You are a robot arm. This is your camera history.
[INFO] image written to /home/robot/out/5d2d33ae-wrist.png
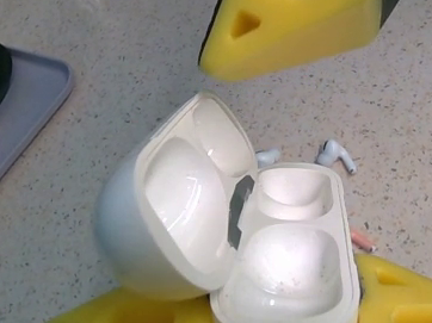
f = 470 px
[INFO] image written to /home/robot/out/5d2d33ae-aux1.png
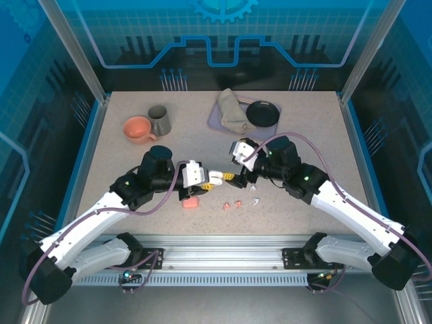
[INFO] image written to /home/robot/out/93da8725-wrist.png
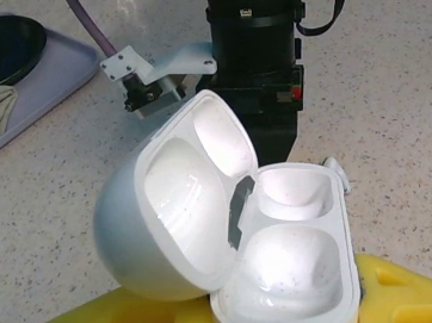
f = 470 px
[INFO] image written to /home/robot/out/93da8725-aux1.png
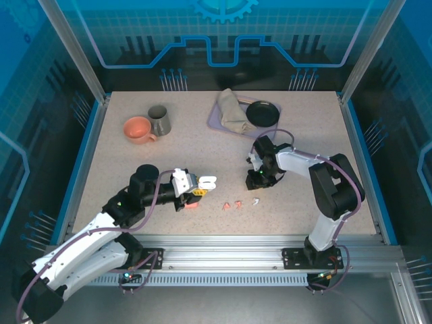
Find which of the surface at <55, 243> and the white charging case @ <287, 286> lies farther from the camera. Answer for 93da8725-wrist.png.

Looking at the surface at <55, 243> and the white charging case @ <287, 286>, the one further back is the surface at <55, 243>.

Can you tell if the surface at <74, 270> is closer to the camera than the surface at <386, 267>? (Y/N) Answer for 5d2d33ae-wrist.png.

N

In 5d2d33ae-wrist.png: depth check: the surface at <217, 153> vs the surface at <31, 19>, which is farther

As for the surface at <217, 153> and the surface at <31, 19>, the farther away is the surface at <31, 19>.

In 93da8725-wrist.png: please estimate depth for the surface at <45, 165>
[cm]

Looking through the camera, the surface at <45, 165> is about 44 cm away.

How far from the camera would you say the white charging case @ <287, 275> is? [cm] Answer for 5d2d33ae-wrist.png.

The z-distance from the camera to the white charging case @ <287, 275> is 7 cm.

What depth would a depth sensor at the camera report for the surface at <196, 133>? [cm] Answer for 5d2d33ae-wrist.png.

From the lens, the surface at <196, 133> is about 9 cm away.

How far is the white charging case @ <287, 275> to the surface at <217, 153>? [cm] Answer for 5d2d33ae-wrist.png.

Straight-line distance, the white charging case @ <287, 275> to the surface at <217, 153>: 3 cm.

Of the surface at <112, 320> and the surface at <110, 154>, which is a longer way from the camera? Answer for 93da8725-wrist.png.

Depth comparison of the surface at <112, 320> and the surface at <110, 154>: the farther is the surface at <110, 154>.

